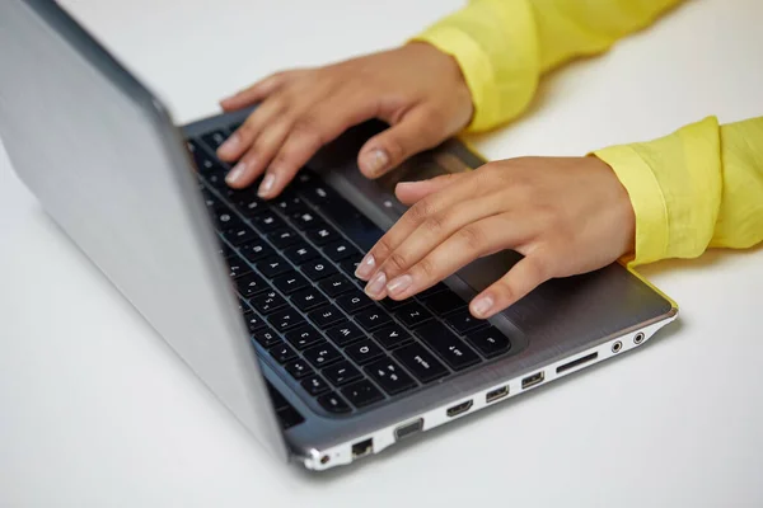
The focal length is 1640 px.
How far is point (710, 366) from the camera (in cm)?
98.5
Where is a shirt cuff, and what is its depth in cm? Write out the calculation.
Pixel: (641, 202)
Edge pixels: (622, 146), (659, 259)
Size in the image = √((659 − 622)² + (259 − 146)²) = 119 px
Physical size ≈ 7.6 cm
Distance from the camera = focal length × physical size ÷ size in the image = 1640 × 7.6 ÷ 119 = 104.7 cm
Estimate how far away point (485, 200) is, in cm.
103.4
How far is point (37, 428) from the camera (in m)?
0.957
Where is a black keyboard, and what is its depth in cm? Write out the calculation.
Pixel: (328, 295)
Edge pixels: (188, 147), (438, 381)
Size in the image = √((438 − 188)² + (381 − 147)²) = 342 px
Physical size ≈ 20.7 cm
Distance from the camera = focal length × physical size ÷ size in the image = 1640 × 20.7 ÷ 342 = 99.3 cm
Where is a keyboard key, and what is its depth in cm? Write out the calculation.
Pixel: (448, 346)
Edge pixels: (421, 327), (472, 365)
Size in the image = √((472 − 421)² + (365 − 327)²) = 64 px
Physical size ≈ 3.7 cm
Distance from the camera = focal length × physical size ÷ size in the image = 1640 × 3.7 ÷ 64 = 94.8 cm
